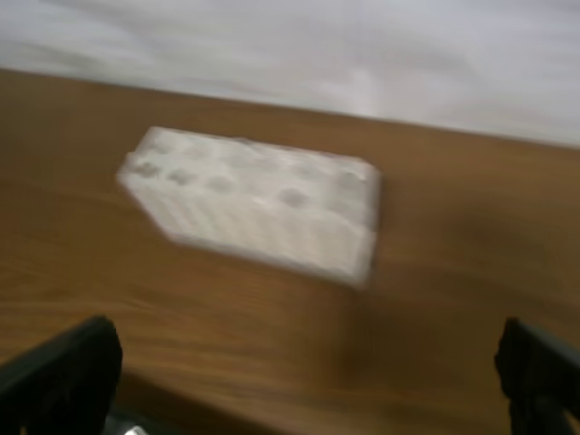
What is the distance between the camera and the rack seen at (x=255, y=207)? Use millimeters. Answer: 268 mm
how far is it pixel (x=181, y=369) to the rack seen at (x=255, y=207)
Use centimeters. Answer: 14.1 cm
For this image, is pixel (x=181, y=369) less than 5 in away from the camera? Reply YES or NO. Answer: NO
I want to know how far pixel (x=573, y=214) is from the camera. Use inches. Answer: 12.8 in
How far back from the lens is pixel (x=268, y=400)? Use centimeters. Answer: 28.3 cm
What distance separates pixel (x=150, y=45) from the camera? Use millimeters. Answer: 444 mm
